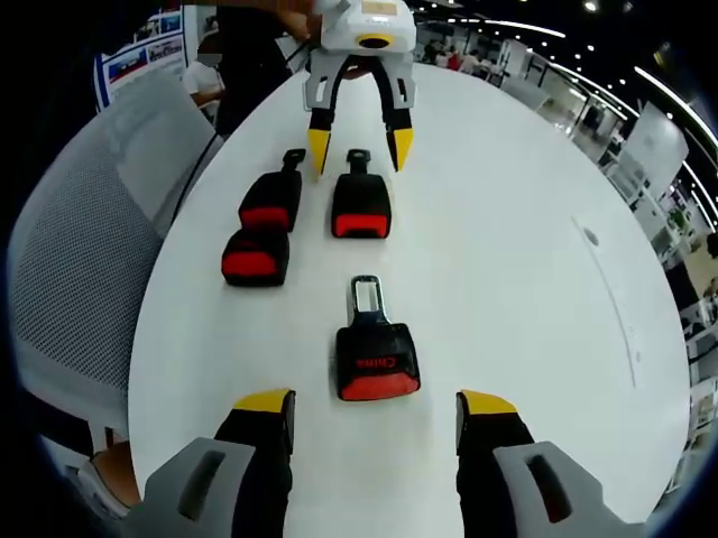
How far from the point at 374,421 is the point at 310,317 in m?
0.089

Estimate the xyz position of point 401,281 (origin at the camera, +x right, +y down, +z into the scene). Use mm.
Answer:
(28, 3, 195)

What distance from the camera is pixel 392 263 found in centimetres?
20.3

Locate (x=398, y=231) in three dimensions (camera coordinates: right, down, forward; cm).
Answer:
(3.0, -4.4, 22.2)

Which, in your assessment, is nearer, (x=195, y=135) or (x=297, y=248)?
(x=297, y=248)

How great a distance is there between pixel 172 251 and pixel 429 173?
322 mm

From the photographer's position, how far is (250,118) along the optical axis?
0.368 meters

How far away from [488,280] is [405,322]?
9.4 cm

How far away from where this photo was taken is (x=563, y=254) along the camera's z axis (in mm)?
237

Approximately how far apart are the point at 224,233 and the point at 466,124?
501mm

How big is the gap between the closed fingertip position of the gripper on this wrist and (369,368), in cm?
1.1

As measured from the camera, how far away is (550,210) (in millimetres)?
284

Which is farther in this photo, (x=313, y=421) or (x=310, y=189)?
(x=310, y=189)

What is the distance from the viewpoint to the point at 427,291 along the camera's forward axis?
0.192 meters

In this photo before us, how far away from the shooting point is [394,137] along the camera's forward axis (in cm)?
21.2

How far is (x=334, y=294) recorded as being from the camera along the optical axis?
18.4 cm

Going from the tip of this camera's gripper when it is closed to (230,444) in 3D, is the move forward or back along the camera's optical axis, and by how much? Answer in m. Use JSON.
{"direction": "back", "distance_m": 0.072}

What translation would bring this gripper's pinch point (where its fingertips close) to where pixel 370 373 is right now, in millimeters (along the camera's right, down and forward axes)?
(-2, -7, 2)

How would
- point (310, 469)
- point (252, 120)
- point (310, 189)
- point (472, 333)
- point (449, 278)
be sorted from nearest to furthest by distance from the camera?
point (310, 469) < point (472, 333) < point (449, 278) < point (310, 189) < point (252, 120)

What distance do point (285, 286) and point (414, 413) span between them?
0.450 feet

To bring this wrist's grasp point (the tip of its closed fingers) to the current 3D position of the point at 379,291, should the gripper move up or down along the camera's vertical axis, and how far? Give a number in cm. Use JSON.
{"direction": "up", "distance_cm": 5.1}

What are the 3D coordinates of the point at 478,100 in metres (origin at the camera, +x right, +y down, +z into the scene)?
(0.387, -0.618, 0.587)

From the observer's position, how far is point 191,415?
0.121m

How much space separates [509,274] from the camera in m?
0.210

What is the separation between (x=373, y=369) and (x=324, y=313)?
0.209ft

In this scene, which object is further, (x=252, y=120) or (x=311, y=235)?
(x=252, y=120)

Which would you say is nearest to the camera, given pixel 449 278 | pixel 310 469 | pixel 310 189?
pixel 310 469
